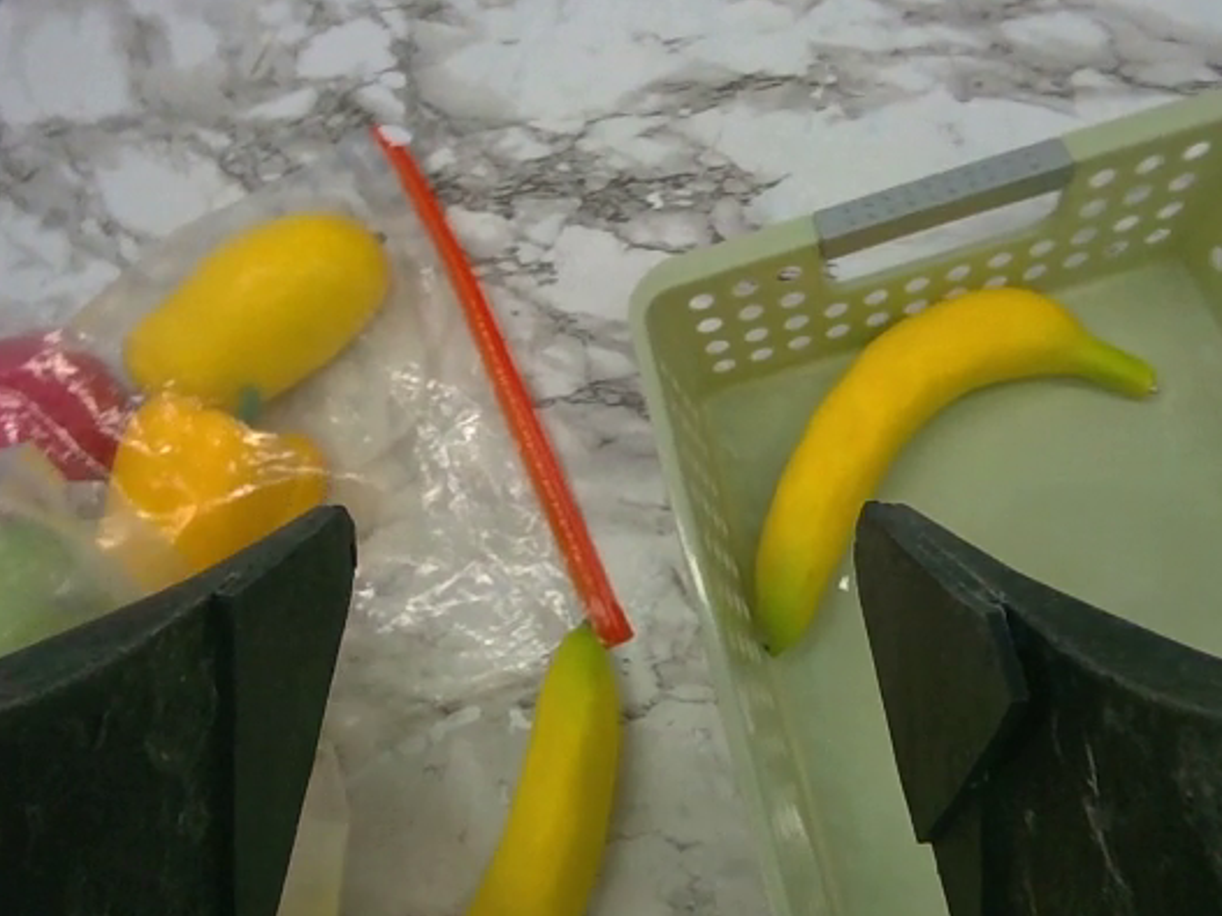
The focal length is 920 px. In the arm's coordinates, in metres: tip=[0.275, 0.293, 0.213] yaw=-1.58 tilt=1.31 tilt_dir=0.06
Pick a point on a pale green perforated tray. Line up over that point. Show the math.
Pale green perforated tray: pixel (1211, 511)
Where the gripper would land: (714, 638)
Gap right in the image ≈ 0.160 m
Gap up in the image ≈ 0.046 m
Image right, in the arm's axes = (cos(yaw), sin(yaw)) = (cos(-1.58), sin(-1.58)) = (-0.009, -1.000)
Image up, in the arm's axes = (-sin(yaw), cos(yaw)) = (1.000, -0.009)
Move = gap right × image right + gap up × image up = 0.160 × (-0.009, -1.000) + 0.046 × (1.000, -0.009) = (0.045, -0.160) m
Goal = tip + move = (0.275, 0.293) + (0.045, -0.160) = (0.320, 0.133) m
Distance to move = √(0.045² + (-0.160)²) = 0.166 m
Lined up before moving (within 0.02 m)? 0.166 ≥ 0.02, so no
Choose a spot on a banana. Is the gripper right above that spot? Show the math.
Banana: pixel (532, 898)
Where the gripper would land: (714, 638)
Gap right in the image ≈ -0.067 m
Gap up in the image ≈ -0.068 m
Image right, in the arm's axes = (cos(yaw), sin(yaw)) = (cos(-1.58), sin(-1.58)) = (-0.009, -1.000)
Image up, in the arm's axes = (-sin(yaw), cos(yaw)) = (1.000, -0.009)
Move = gap right × image right + gap up × image up = -0.067 × (-0.009, -1.000) + (-0.068) × (1.000, -0.009) = (-0.067, 0.068) m
Goal = tip + move = (0.275, 0.293) + (-0.067, 0.068) = (0.208, 0.361) m
Distance to move = √((-0.067)² + 0.068²) = 0.095 m
Lined up (within 0.02 m)? 0.095 ≥ 0.02, so no
